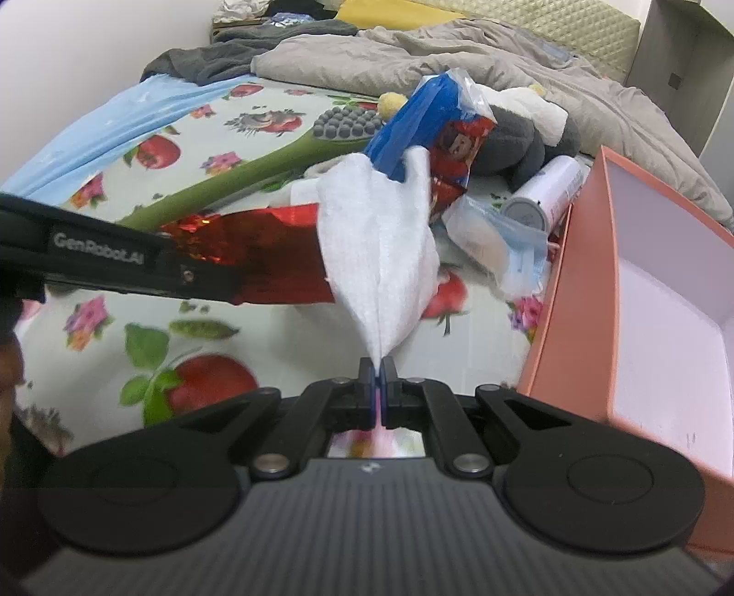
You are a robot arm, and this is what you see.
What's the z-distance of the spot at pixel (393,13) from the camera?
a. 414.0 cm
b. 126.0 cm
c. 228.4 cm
b

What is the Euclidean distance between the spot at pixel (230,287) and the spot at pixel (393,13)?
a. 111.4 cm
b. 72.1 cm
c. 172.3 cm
c

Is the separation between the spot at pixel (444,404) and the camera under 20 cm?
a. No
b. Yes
b

